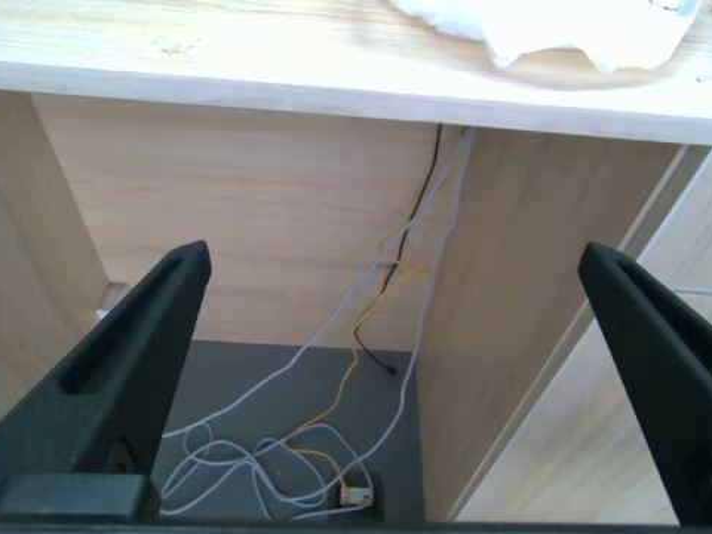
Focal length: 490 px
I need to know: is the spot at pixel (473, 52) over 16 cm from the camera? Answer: Yes.
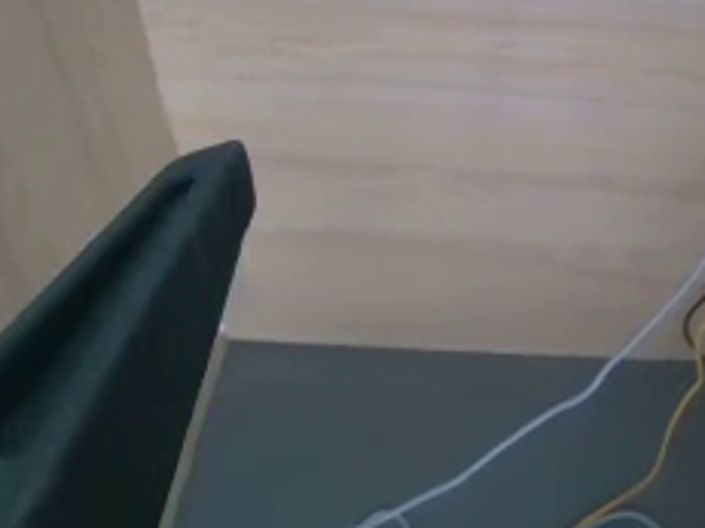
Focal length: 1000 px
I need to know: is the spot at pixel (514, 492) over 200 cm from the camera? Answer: No.
